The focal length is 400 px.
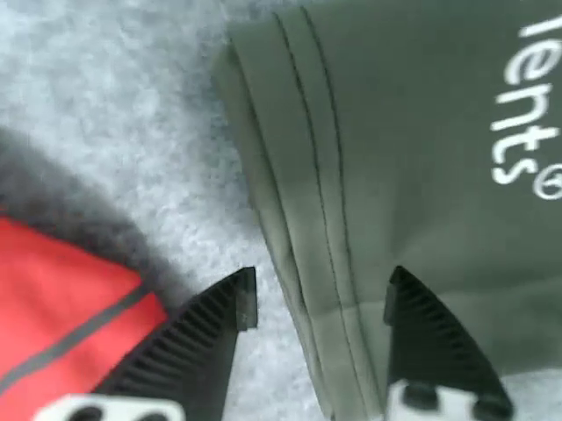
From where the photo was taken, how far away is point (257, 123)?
0.374 feet

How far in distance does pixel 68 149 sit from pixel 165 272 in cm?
5.0

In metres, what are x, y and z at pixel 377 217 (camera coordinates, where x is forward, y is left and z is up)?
(0.133, -0.033, -0.002)

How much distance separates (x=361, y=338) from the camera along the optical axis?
161 mm

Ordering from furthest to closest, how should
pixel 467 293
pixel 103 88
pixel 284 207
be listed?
pixel 467 293 → pixel 284 207 → pixel 103 88

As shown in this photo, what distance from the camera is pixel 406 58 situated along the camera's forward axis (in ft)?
0.355

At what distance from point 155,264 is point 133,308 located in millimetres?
20

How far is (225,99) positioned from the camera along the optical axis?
0.110 meters

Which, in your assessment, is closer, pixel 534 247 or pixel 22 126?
pixel 22 126

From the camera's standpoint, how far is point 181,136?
115 mm

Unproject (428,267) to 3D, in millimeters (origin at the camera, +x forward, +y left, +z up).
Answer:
(139, -52, -20)

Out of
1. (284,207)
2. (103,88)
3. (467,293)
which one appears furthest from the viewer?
(467,293)

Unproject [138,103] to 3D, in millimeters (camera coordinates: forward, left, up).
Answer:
(109, 39, 30)

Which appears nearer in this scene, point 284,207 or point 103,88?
point 103,88

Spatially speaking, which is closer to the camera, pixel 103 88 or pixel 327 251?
pixel 103 88

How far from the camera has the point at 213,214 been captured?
0.422ft

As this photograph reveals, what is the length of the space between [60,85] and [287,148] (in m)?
0.063

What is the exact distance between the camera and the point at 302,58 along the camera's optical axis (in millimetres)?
105

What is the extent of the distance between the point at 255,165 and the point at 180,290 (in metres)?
0.056

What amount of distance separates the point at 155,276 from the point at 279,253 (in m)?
0.044

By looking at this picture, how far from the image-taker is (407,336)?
9.5 cm

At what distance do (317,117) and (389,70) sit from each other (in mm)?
23

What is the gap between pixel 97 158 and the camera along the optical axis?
0.379 feet
